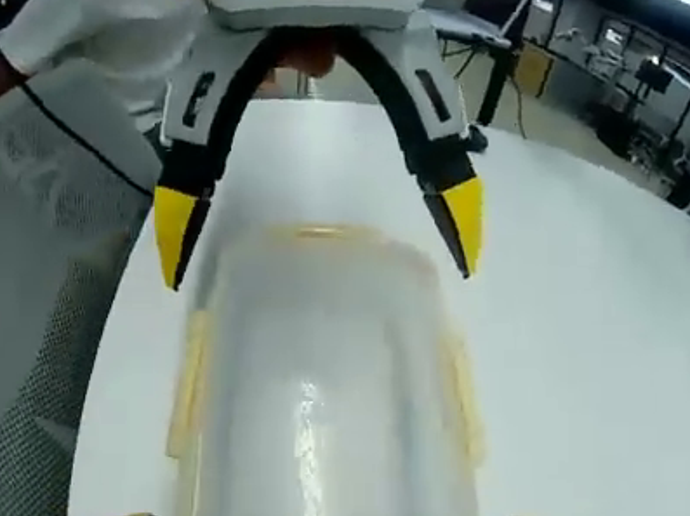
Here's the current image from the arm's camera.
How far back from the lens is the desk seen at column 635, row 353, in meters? roughly 0.27 meters
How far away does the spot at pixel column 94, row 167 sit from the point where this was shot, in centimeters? roughly 27 centimeters
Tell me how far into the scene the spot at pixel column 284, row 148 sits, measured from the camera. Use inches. roughly 16 inches
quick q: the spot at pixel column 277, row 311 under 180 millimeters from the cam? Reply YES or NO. NO
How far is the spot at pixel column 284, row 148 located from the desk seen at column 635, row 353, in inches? roughly 17 inches
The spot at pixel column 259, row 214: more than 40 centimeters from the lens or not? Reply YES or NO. NO
